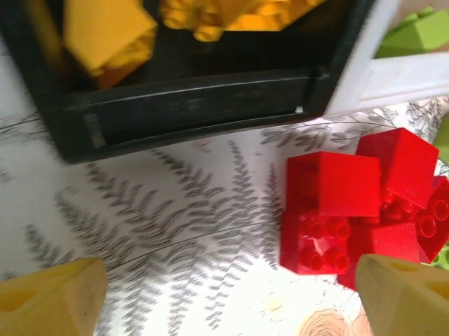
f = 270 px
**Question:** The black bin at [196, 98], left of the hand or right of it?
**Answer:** That's left.

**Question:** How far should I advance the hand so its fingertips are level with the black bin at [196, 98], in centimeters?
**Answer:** Approximately 4 cm.

